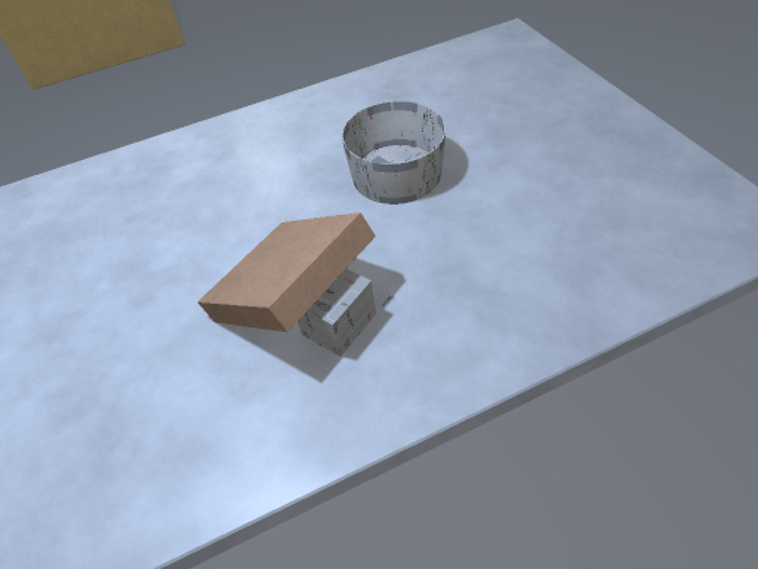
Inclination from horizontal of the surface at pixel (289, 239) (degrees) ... 31 deg
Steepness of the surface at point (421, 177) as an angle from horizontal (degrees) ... 85 deg
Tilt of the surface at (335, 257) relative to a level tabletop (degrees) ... 59 deg
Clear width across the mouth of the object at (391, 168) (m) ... 0.119 metres
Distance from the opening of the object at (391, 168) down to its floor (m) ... 0.062 metres
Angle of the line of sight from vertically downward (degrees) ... 40 deg
